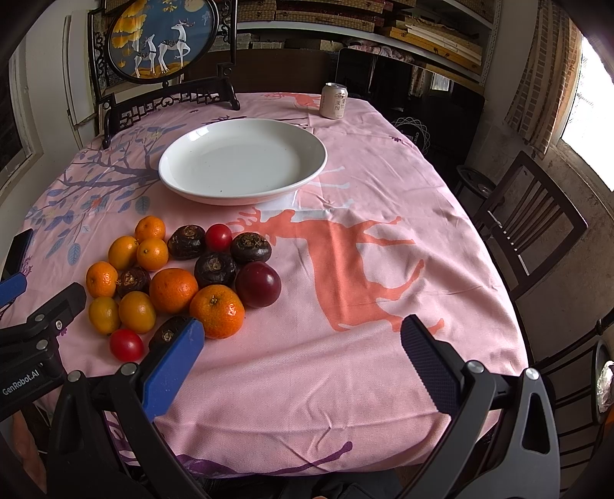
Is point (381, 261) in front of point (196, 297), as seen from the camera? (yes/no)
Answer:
No
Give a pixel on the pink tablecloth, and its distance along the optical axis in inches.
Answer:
(365, 369), 6.8 inches
